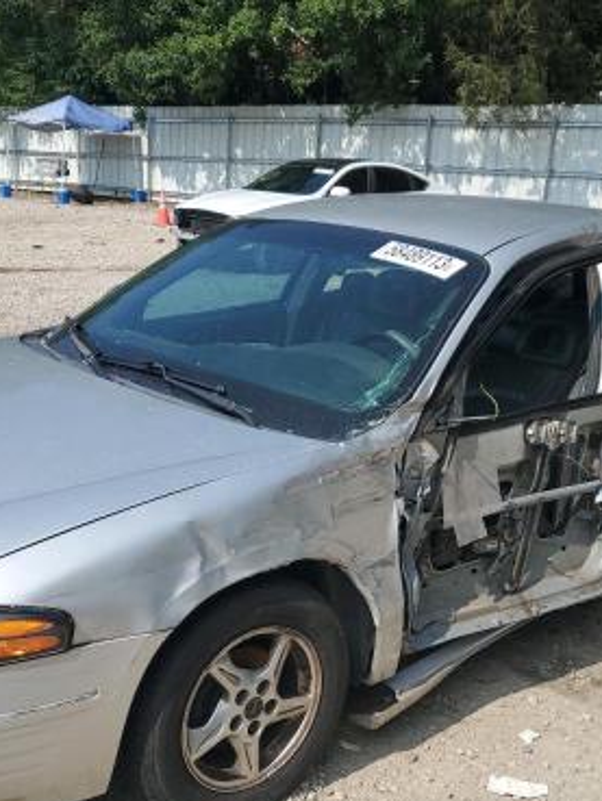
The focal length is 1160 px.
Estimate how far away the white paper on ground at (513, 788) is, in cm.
356.8
